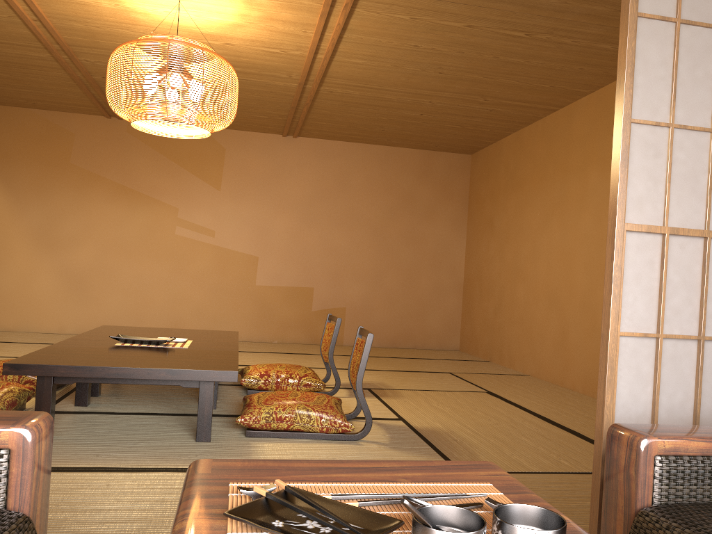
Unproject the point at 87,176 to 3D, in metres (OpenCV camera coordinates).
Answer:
(-3.05, -1.17, 7.00)

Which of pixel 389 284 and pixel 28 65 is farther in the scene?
pixel 389 284

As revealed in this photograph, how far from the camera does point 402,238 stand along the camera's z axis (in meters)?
7.70

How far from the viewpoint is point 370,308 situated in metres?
7.63

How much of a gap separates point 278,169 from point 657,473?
6.57 metres

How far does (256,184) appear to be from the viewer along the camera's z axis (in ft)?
24.1

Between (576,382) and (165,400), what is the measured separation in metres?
3.30

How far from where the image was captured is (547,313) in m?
5.67

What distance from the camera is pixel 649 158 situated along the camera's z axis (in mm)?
2885

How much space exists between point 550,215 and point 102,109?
480cm

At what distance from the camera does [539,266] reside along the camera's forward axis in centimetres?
589

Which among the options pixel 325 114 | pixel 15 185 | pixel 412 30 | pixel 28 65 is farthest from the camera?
pixel 15 185

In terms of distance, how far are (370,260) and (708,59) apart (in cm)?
484

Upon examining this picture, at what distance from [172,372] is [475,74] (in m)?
3.45

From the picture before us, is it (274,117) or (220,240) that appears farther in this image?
(220,240)

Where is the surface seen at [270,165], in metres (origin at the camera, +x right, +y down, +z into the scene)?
(-1.02, -1.36, 7.38)

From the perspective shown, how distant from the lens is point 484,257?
7.21m

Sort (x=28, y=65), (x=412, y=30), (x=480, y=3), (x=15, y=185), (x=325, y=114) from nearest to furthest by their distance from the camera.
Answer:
(x=480, y=3) < (x=412, y=30) < (x=28, y=65) < (x=325, y=114) < (x=15, y=185)

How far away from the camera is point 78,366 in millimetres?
2700

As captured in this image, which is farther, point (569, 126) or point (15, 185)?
point (15, 185)

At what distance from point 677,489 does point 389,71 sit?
4263 mm

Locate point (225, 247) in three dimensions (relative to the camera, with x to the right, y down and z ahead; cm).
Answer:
(-154, -37, 730)

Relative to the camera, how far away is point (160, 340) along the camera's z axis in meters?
3.55
